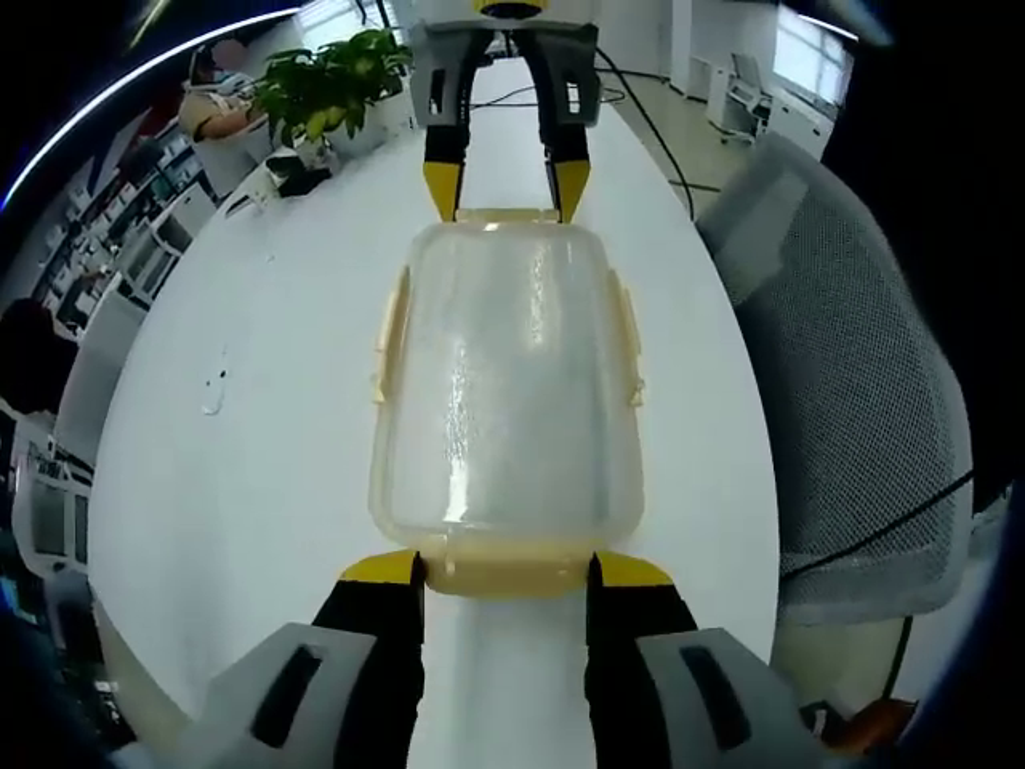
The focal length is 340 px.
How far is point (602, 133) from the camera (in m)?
0.467
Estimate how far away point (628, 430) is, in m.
0.129
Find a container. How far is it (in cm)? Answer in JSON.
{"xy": [506, 468], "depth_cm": 12.5}
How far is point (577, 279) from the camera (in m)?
0.149
